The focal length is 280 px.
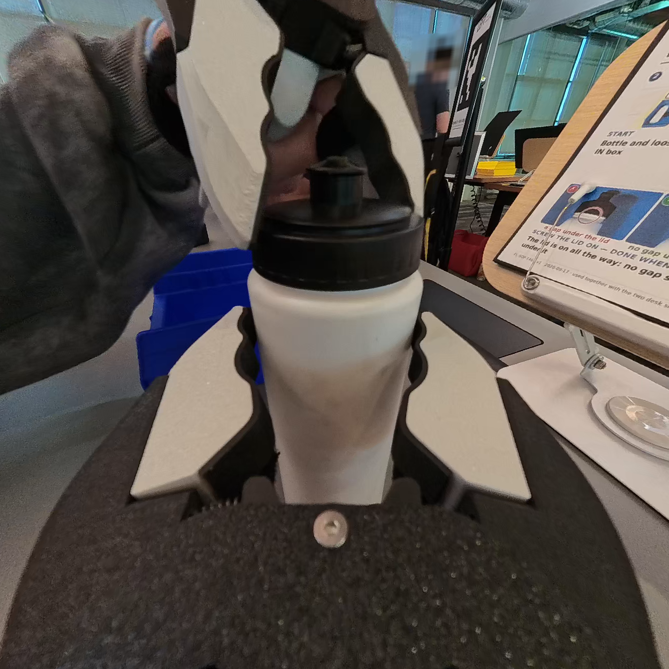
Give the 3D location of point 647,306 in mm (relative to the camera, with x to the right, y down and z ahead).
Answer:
(207, -19, 186)

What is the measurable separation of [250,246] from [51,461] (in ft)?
0.985

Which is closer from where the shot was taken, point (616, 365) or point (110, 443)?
point (110, 443)

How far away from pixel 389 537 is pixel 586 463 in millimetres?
294

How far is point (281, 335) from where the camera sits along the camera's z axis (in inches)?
3.98

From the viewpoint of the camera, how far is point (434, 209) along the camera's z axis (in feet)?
4.003

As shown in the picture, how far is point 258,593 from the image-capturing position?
42 millimetres

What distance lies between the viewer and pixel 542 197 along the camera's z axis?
257 mm

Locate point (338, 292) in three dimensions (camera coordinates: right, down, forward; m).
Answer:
(0.001, -0.014, 0.092)

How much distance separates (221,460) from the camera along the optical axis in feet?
0.208

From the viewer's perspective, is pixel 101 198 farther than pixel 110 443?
Yes

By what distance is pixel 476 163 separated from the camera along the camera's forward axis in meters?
2.237

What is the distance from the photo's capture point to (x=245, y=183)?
0.082m

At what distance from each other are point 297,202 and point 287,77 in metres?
0.073

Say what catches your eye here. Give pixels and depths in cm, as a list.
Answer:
- blue bin (195, 300): 42.5 cm
- instruction stand (579, 202): 23.4 cm

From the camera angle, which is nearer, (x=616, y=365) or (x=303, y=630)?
(x=303, y=630)

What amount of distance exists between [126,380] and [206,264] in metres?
0.188

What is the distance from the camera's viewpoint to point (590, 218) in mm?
224
